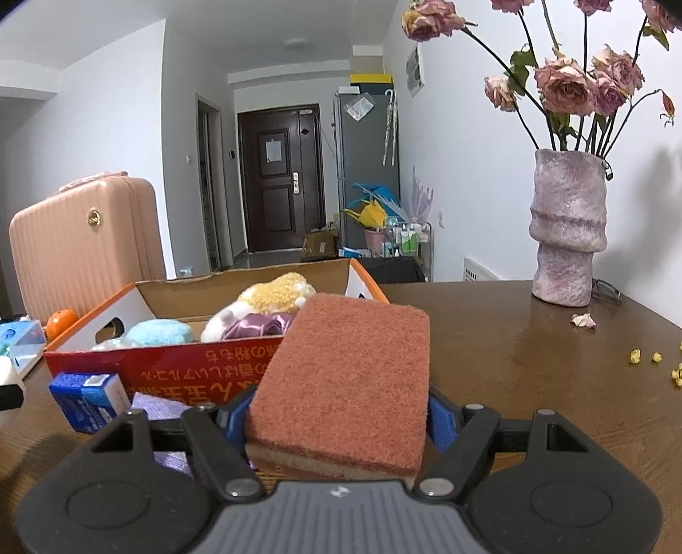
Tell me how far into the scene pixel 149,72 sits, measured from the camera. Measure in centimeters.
209.7 centimeters
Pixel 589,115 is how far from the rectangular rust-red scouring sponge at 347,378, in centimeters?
38.5 centimeters
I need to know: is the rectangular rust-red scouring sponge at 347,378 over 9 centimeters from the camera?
Yes
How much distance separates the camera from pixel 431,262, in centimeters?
202.4 centimeters
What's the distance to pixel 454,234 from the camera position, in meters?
1.596 meters
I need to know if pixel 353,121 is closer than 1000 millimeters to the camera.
No
